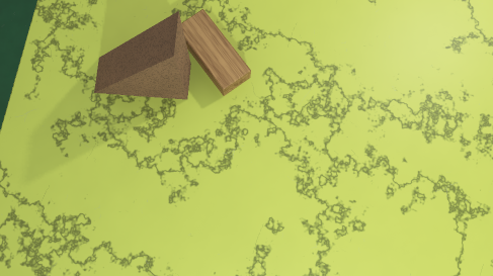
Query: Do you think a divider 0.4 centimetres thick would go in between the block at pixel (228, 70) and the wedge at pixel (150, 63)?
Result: Yes.
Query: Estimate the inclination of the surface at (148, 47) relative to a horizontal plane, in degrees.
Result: 51°.
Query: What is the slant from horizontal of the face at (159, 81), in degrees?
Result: 90°.
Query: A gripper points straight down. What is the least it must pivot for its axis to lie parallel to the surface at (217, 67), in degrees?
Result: 90°.
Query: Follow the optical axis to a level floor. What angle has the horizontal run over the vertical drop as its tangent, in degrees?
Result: 12°.
